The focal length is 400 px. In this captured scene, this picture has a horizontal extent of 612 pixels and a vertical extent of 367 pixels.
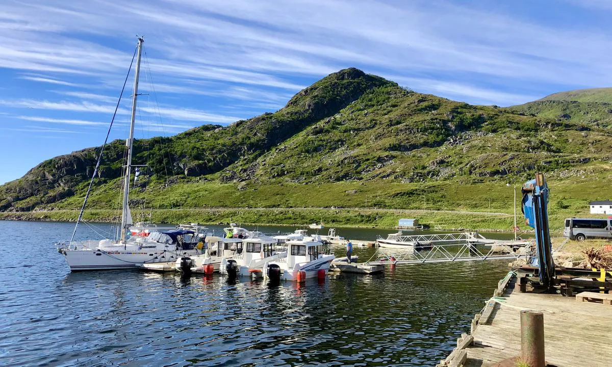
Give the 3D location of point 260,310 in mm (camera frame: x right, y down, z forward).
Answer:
(-3551, 9900, 31469)

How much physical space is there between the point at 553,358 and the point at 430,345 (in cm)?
855

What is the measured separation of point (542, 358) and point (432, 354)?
8875mm

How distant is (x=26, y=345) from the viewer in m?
23.1

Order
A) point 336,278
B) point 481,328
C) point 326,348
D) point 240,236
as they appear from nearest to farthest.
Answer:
point 481,328 → point 326,348 → point 336,278 → point 240,236

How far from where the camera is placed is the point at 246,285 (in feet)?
141

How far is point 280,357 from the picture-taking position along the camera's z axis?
21.3 meters

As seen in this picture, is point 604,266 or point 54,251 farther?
point 54,251

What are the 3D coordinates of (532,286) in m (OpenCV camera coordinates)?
(16.17, 7.37, 28.86)

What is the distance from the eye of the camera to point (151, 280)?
148 ft

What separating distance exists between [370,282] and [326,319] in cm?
1593

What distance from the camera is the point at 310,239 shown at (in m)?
60.0

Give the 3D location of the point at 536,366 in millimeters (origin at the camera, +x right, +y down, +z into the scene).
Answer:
(7368, 5838, 12914)

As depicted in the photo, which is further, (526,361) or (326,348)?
(326,348)

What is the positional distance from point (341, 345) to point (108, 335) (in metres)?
14.4

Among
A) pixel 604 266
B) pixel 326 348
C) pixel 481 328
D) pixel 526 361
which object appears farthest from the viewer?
pixel 604 266

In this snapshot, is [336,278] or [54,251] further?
[54,251]

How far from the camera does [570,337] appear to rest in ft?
57.1

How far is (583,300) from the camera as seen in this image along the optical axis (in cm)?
2486

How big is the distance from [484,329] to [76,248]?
4957 centimetres

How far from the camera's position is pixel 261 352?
21859 millimetres

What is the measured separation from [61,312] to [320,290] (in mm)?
21804

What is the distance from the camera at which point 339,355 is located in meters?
21.4
